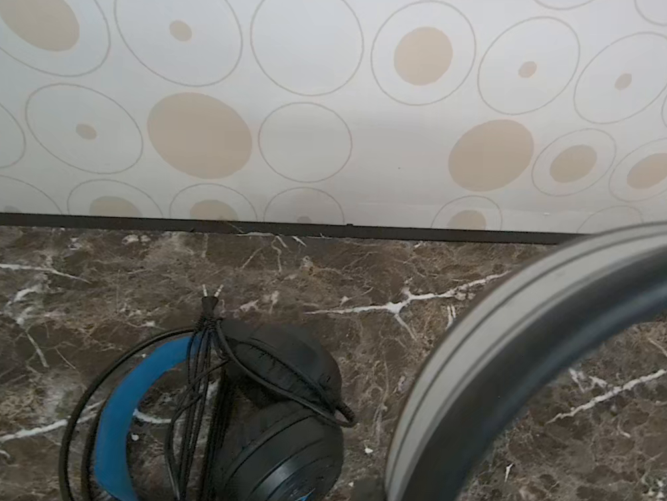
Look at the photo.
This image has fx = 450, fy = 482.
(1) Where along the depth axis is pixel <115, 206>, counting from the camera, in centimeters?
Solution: Approximately 57.6cm.
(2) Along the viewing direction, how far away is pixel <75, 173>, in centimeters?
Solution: Close to 54.1cm.
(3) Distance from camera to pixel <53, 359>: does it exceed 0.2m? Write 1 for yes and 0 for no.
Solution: 1
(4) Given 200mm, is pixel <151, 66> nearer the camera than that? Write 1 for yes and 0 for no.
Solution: 0
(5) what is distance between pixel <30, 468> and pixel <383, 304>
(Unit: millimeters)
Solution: ~340mm
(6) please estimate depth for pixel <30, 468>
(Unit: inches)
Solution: Approximately 15.9in.
